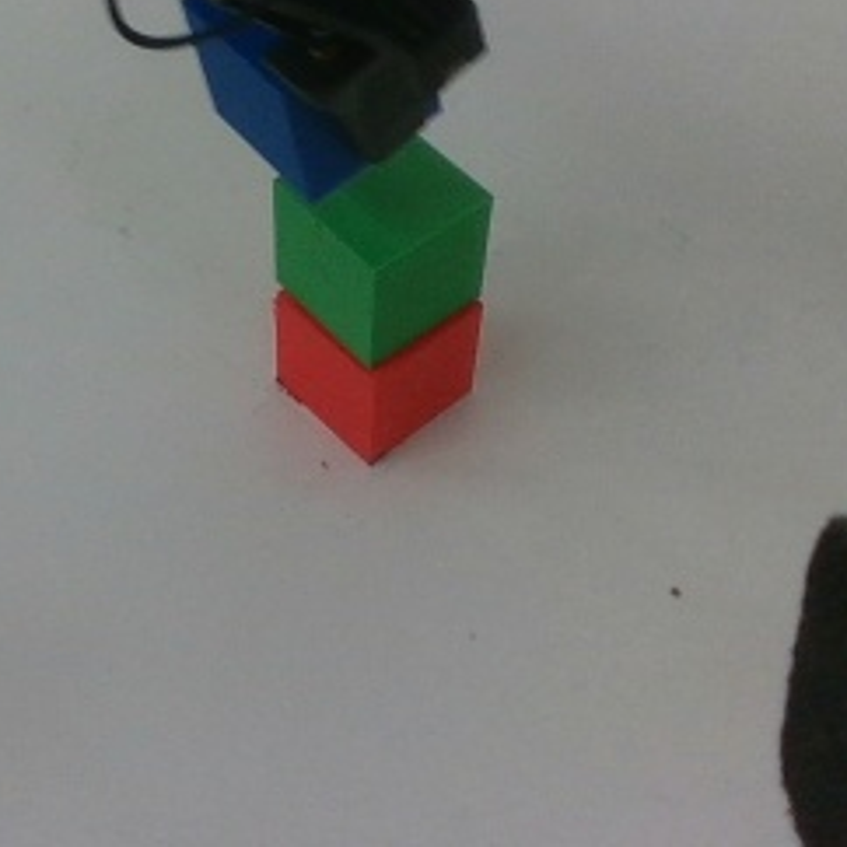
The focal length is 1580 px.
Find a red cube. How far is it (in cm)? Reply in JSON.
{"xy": [376, 404], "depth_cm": 52.4}
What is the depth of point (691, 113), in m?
0.654
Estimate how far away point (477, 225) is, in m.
0.496
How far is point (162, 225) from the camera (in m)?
0.622
